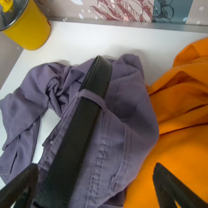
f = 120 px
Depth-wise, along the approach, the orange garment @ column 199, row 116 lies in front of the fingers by 9.5 cm.
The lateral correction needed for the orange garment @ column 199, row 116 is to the right.
